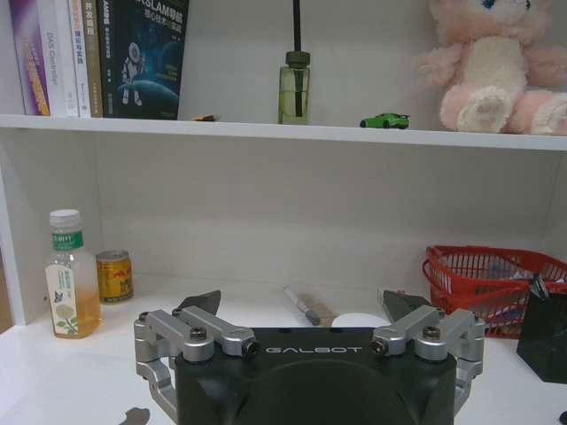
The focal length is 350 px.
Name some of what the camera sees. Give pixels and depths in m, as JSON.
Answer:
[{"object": "green toy car", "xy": [384, 121], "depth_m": 0.520}]

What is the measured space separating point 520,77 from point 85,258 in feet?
2.42

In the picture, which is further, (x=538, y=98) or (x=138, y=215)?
(x=138, y=215)

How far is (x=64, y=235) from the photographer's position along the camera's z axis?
1.728 ft

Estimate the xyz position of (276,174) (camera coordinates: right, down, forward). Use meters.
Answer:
(-0.019, -0.090, 0.734)

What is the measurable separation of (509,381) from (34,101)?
33.20 inches

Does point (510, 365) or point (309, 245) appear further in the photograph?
point (309, 245)

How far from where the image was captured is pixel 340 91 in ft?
2.26

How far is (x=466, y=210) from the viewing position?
726mm

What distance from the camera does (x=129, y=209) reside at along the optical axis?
0.77 metres

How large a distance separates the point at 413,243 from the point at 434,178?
14.5 cm

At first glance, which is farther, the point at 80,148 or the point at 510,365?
the point at 80,148

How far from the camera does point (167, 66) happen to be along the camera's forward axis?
2.139ft

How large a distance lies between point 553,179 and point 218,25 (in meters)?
0.73

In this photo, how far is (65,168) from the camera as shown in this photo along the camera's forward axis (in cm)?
65.7

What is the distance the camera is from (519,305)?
58.2 cm

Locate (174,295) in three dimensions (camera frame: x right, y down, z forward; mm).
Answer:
(-229, 161, 719)

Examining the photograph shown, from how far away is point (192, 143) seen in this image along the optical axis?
0.73m
